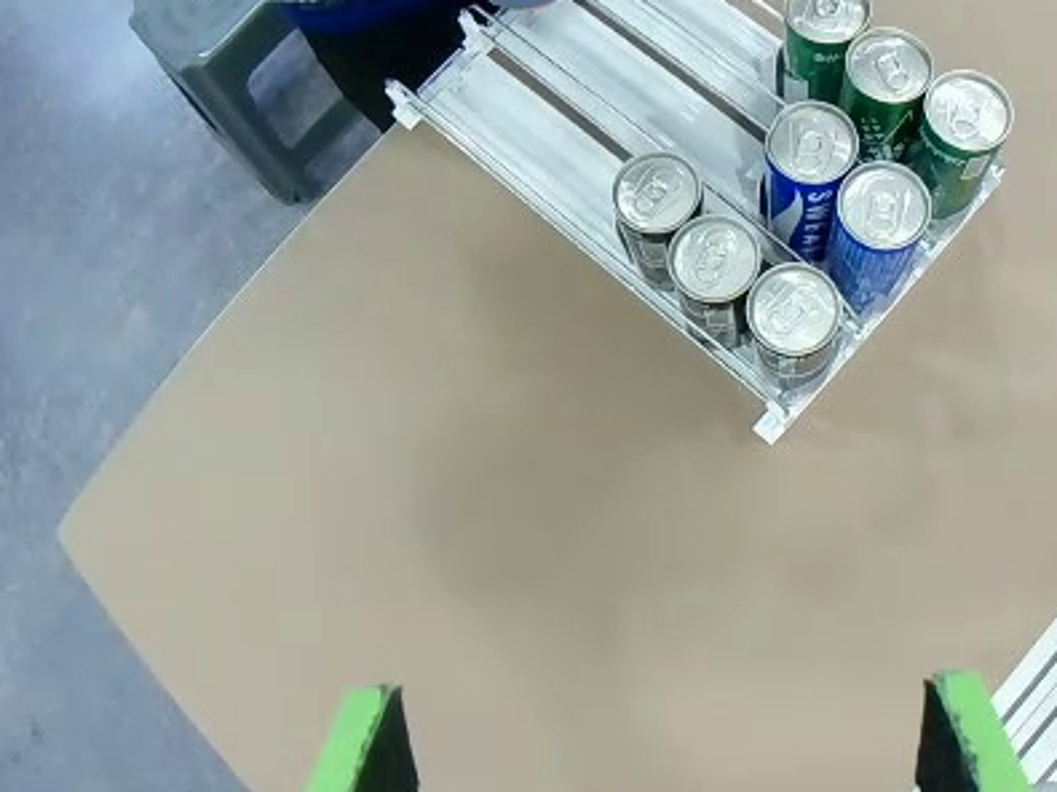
Q1. For a 3 inches opening, is the cans narrow enough?
a: Yes b: No
A1. a

Q2. Depth reading at the cans?
a: 12 inches b: 21 inches
A2. b

